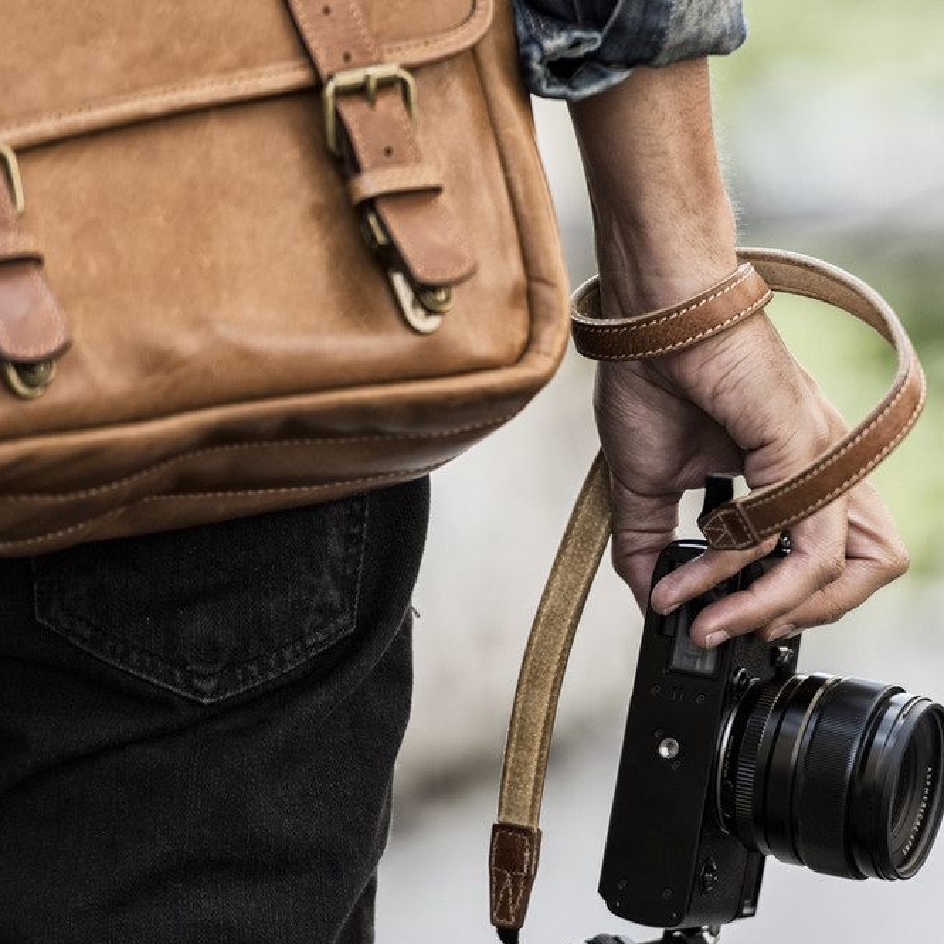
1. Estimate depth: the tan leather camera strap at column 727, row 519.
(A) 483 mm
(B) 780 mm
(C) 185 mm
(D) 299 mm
B
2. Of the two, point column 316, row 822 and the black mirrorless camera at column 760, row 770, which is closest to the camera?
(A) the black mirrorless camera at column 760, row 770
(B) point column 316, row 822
B
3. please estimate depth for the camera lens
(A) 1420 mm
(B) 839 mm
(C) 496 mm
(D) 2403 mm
B
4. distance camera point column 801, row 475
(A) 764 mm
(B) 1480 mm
A
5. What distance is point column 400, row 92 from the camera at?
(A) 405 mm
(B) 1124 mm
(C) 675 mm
C
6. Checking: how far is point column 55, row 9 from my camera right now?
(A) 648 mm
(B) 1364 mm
A
